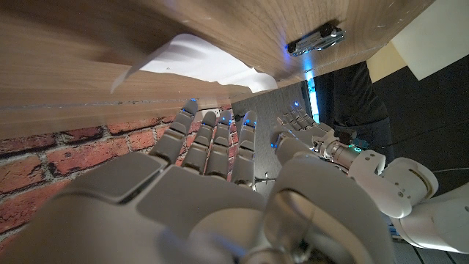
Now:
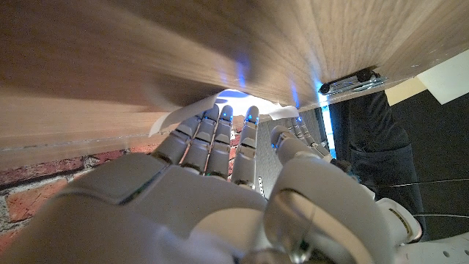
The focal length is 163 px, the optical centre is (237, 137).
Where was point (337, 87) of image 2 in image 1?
[302, 45]
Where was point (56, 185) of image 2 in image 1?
[27, 162]
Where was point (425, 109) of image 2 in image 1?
[405, 85]
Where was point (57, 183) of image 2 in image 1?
[27, 160]
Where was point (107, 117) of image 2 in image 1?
[53, 68]
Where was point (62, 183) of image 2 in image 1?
[34, 160]
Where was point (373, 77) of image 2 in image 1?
[334, 31]
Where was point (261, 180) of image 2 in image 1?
hidden
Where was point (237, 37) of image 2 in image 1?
out of view
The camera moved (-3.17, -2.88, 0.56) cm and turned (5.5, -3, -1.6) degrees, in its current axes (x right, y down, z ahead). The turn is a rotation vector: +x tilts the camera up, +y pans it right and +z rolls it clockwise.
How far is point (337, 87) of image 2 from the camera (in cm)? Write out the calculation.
In image 1: (302, 45)
Lens distortion: small, but non-square pixels can throw off triangulation
Depth ≈ 22.3 cm
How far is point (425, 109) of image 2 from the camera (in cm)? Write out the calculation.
In image 1: (405, 85)
Lens distortion: small
Without the rotation = (405, 85) rotated by (-5.5, 3, 1.6) degrees = (420, 104)
Disparity in x = 420 - 425 = -5 px, too small to triangulate
Depth ≈ 130.5 cm
